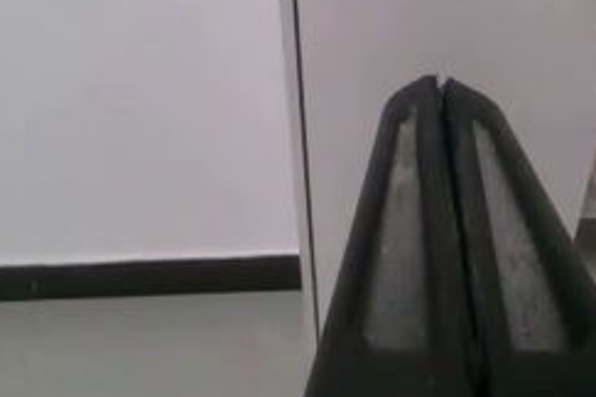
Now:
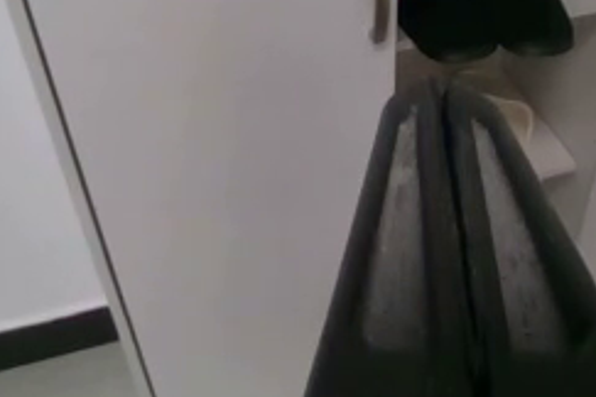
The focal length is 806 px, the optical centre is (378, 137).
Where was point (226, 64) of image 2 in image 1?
[457, 38]
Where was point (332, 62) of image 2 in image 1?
[557, 52]
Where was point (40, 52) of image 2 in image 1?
[296, 0]
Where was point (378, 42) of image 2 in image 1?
out of view
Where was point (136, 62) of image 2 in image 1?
[376, 22]
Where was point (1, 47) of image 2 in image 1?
out of view
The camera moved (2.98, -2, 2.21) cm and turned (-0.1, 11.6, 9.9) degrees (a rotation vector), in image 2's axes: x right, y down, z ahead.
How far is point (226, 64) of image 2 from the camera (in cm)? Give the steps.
Same point in image 1: (457, 38)
Lens distortion: small
Corrected for the turn = (457, 38) rotated by (0.1, -11.6, -9.9) degrees = (276, 38)
Disparity in x = 276 - 226 = 50 px
Pixels from centre = 276 - 378 = -102 px
Depth = (focal length × move right - pixels from centre × move ahead) / disparity = (806 × 2.98 - (-102) × 2.21) / 50 = (2401.88 - (-225.42)) / 50 = 2627.3 / 50 = 52.5 cm
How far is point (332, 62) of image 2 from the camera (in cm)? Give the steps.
Same point in image 1: (557, 52)
Lens distortion: small
Corrected for the turn = (557, 52) rotated by (0.1, -11.6, -9.9) degrees = (375, 37)
Disparity in x = 375 - 332 = 43 px
Pixels from centre = 375 - 378 = -3 px
Depth = (focal length × move right - pixels from centre × move ahead) / disparity = (806 × 2.98 - (-3) × 2.21) / 43 = (2401.88 - (-6.63)) / 43 = 2408.51 / 43 = 56.0 cm
